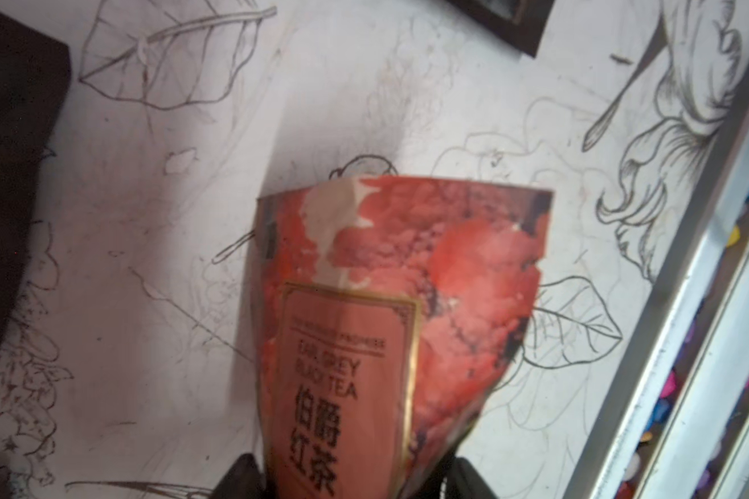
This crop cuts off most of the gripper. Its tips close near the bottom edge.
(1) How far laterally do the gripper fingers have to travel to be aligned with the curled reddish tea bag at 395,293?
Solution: right 0.7 centimeters
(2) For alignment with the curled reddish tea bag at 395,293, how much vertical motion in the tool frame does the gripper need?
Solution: up 5.3 centimeters
